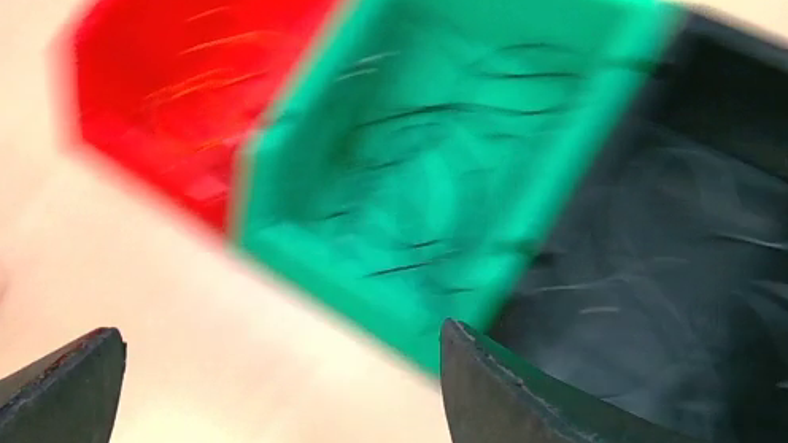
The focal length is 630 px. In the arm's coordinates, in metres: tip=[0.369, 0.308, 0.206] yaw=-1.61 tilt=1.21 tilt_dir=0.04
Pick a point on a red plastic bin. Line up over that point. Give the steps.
Red plastic bin: pixel (191, 42)
Going straight down, the gripper lands at: (366, 406)
Gap right in the picture ≈ -0.092 m
Gap up in the picture ≈ 0.211 m
Picture right, in the arm's axes = (cos(yaw), sin(yaw)) = (cos(-1.61), sin(-1.61)) = (-0.039, -0.999)
Picture up, in the arm's axes = (-sin(yaw), cos(yaw)) = (0.999, -0.039)
Move = gap right × picture right + gap up × picture up = -0.092 × (-0.039, -0.999) + 0.211 × (0.999, -0.039) = (0.214, 0.084) m
New position = tip + move = (0.369, 0.308) + (0.214, 0.084) = (0.583, 0.392) m
Distance to move = √(0.214² + 0.084²) = 0.230 m
Already lined up (within 0.02 m)? 0.230 ≥ 0.02, so no
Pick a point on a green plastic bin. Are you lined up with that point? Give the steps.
Green plastic bin: pixel (413, 165)
Going straight down, the gripper lands at: (366, 406)
Gap right in the picture ≈ 0.031 m
Gap up in the picture ≈ 0.122 m
Picture right, in the arm's axes = (cos(yaw), sin(yaw)) = (cos(-1.61), sin(-1.61)) = (-0.039, -0.999)
Picture up, in the arm's axes = (-sin(yaw), cos(yaw)) = (0.999, -0.039)
Move = gap right × picture right + gap up × picture up = 0.031 × (-0.039, -0.999) + 0.122 × (0.999, -0.039) = (0.121, -0.036) m
New position = tip + move = (0.369, 0.308) + (0.121, -0.036) = (0.490, 0.272) m
Distance to move = √(0.121² + (-0.036)²) = 0.126 m
Lined up (within 0.02 m)? 0.126 ≥ 0.02, so no
